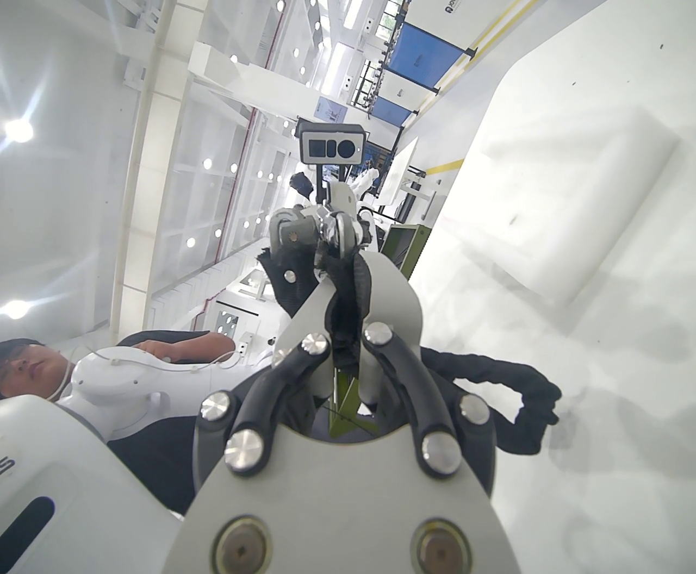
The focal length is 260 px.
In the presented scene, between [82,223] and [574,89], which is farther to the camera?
[82,223]

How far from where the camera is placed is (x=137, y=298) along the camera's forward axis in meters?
3.289

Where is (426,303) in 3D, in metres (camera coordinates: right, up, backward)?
(0.152, -0.051, -0.497)

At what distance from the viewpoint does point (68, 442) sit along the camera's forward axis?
0.258 metres

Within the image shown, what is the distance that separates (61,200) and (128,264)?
3.238ft

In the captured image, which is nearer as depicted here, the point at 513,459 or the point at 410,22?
the point at 513,459

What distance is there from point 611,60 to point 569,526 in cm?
44.2

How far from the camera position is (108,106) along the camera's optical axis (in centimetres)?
257.9

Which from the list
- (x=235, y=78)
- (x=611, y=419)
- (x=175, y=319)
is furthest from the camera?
(x=175, y=319)

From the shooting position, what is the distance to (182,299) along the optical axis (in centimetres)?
426.2

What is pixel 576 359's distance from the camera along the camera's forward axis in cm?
20.4

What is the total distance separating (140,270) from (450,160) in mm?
3853

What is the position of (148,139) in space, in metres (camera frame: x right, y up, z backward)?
(-2.275, 1.574, -2.874)

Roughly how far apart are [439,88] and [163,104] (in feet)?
11.902

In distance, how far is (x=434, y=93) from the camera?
375.4cm

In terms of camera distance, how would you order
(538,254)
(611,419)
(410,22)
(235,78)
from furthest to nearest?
(235,78), (410,22), (538,254), (611,419)

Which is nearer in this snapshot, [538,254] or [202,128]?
[538,254]

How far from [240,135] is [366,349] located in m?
5.707

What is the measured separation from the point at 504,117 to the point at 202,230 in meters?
5.116

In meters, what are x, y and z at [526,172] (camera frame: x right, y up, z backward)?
(0.226, 0.130, -0.318)

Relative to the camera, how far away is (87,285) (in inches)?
119.08

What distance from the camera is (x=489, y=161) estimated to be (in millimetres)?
407

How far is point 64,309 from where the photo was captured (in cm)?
281.5
